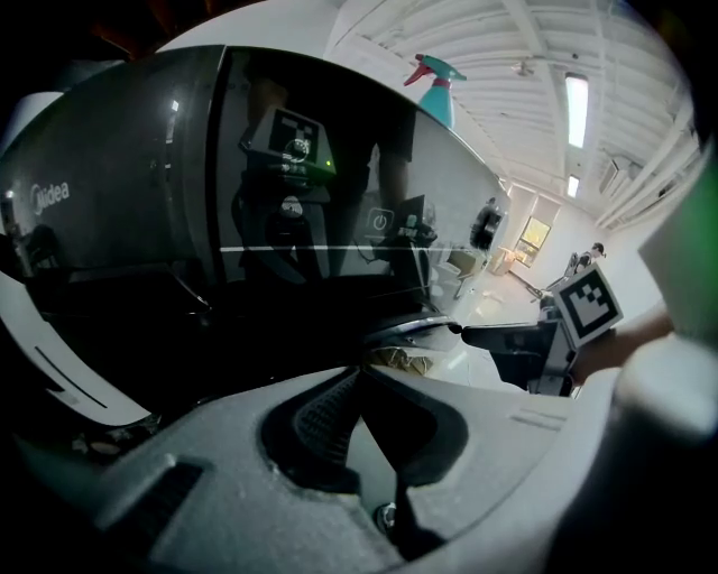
How much farther the spot at pixel x=478, y=166 is than the spot at pixel x=414, y=154 from the camera: 3 cm.
When the spot at pixel x=515, y=290 and the spot at pixel x=423, y=138 are compared by camera distance, the farther is the spot at pixel x=515, y=290.
Measured in 3D, the distance from the spot at pixel x=515, y=290 to the spot at pixel x=434, y=271 is 442 cm.
The spot at pixel x=295, y=252 sits 10 cm from the camera.
In camera coordinates, the spot at pixel x=434, y=271 has a depth of 17 cm.
The distance of the spot at pixel x=236, y=198 from the spot at pixel x=414, y=154 is about 10 cm.
